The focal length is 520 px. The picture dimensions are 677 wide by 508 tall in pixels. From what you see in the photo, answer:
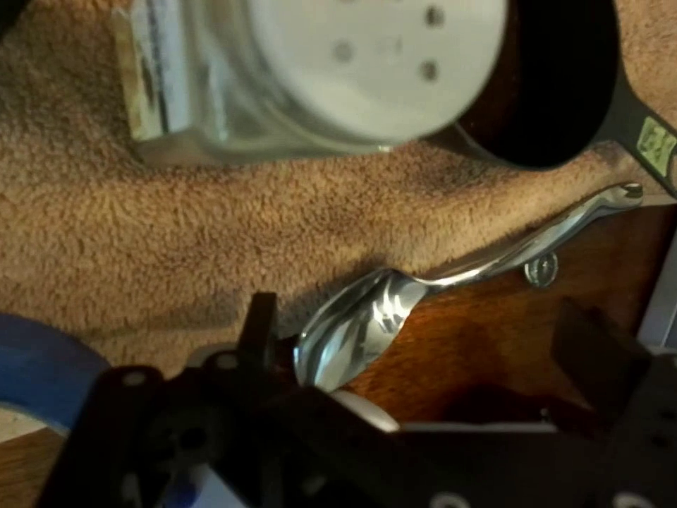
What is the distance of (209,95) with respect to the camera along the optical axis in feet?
0.262

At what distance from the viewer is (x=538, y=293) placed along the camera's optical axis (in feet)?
0.850

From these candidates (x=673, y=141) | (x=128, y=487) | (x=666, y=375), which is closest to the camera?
(x=128, y=487)

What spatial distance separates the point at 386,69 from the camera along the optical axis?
69 mm

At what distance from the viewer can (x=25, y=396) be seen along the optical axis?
0.394 ft

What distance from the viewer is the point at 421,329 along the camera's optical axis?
0.226m

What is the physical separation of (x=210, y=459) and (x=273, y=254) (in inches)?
3.01

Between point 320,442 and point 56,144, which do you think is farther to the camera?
point 56,144

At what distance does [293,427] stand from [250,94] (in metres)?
0.054

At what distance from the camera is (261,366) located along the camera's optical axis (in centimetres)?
11.4

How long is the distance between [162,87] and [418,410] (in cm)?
18.2

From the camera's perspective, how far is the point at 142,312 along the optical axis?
0.156 metres

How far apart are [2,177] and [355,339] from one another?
0.400 ft

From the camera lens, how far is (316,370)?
0.605 feet

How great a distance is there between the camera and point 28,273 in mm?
139

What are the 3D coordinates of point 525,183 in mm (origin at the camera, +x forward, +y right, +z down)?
(224, 79, -30)

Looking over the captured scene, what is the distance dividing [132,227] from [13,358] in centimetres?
4.8

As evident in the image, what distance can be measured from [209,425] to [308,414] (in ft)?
0.110

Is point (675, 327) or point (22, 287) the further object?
point (675, 327)

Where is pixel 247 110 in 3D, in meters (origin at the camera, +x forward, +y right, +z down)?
(0.076, -0.014, -0.021)

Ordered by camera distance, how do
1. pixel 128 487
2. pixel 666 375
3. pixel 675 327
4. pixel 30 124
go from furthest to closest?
pixel 675 327 → pixel 30 124 → pixel 666 375 → pixel 128 487

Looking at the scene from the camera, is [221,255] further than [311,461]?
Yes

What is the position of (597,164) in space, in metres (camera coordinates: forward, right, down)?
(0.236, 0.115, -0.040)
